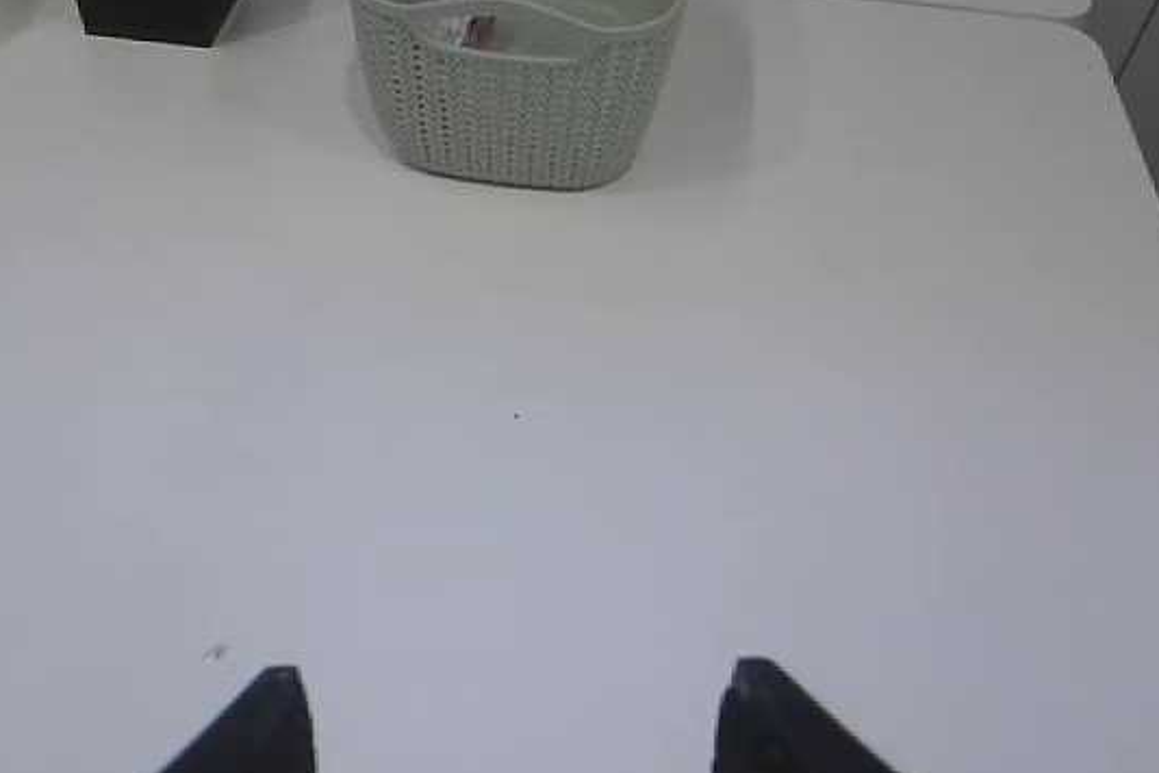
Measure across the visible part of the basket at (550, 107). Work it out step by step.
True span: about 13.4 cm
Edge pixels: (370, 89), (660, 89)
Apparent span = 660 - 370 = 290 px
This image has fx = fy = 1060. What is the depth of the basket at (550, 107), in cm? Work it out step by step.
Depth = focal length * true span / apparent span = 1060 * 13.4 / 290 = 49.0 cm
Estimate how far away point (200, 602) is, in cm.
37.1
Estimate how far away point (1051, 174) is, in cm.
54.4
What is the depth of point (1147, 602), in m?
0.387
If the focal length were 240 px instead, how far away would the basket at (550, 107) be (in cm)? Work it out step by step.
Depth = focal length * true span / apparent span = 240 * 13.4 / 290 = 11.1 cm
